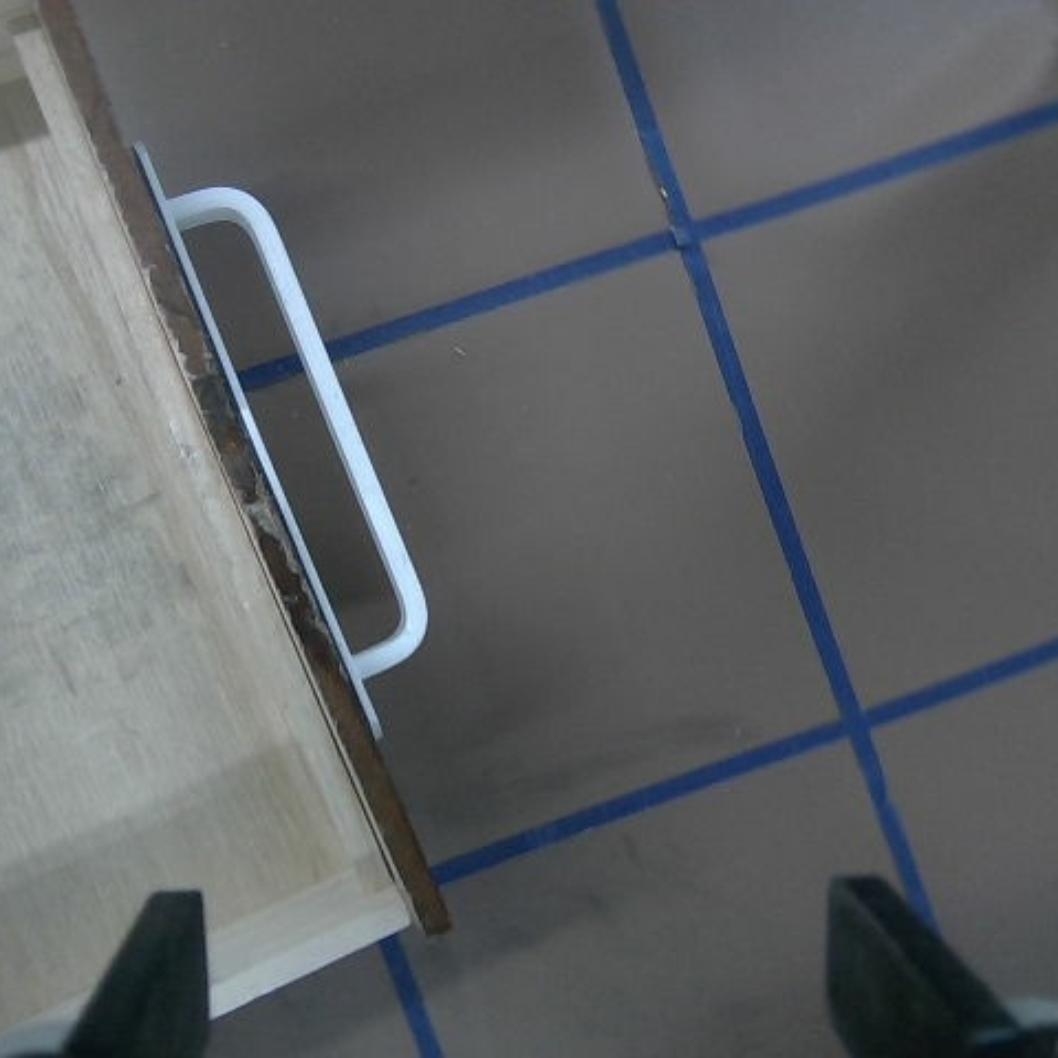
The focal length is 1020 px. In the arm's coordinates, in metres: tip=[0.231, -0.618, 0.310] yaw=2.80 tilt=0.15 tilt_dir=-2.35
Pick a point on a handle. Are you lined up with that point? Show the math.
Handle: pixel (221, 203)
Spot straight below the gripper: (425, 682)
Gap right in the picture: about -0.066 m
Gap up in the picture: about 0.169 m
Picture right, in the arm's axes = (cos(yaw), sin(yaw)) = (cos(2.80), sin(2.80)) = (-0.942, 0.335)
Picture up, in the arm's axes = (-sin(yaw), cos(yaw)) = (-0.335, -0.942)
Move = gap right * picture right + gap up * picture up = -0.066 * (-0.942, 0.335) + 0.169 * (-0.335, -0.942) = (0.006, -0.181) m
New position = tip + move = (0.231, -0.618) + (0.006, -0.181) = (0.237, -0.799) m
Distance to move = sqrt(0.006^2 + (-0.181)^2) = 0.181 m
Lined up (within 0.02 m)? 0.181 >= 0.02, so no
